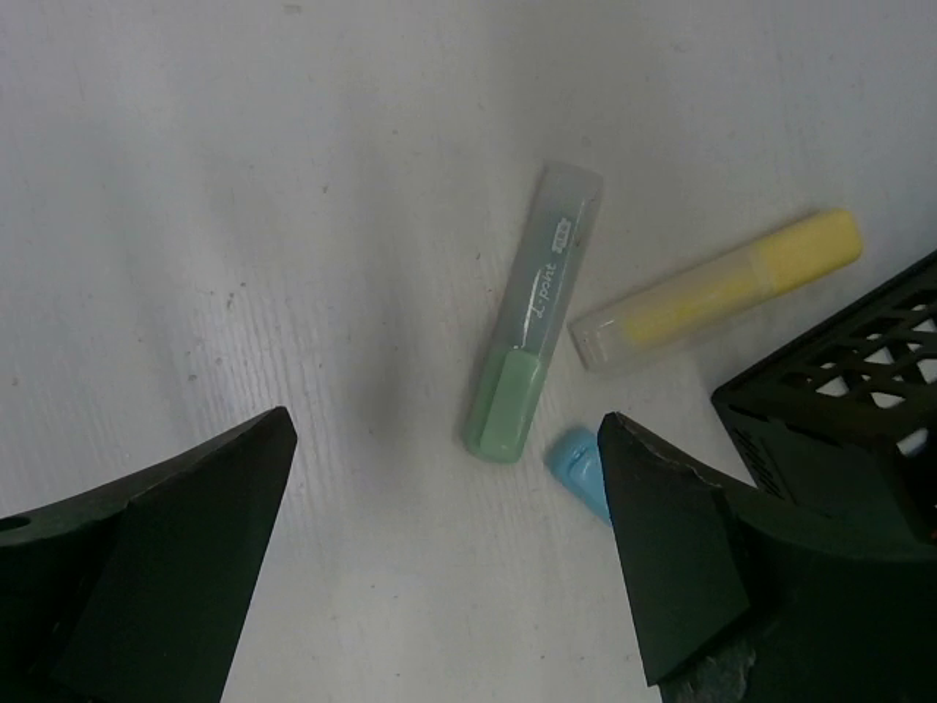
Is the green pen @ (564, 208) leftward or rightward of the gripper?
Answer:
right
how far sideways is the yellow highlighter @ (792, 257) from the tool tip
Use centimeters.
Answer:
13.1 to the right
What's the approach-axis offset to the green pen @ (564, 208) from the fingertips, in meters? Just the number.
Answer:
0.105
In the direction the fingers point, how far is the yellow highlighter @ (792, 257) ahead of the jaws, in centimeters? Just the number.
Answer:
9.0
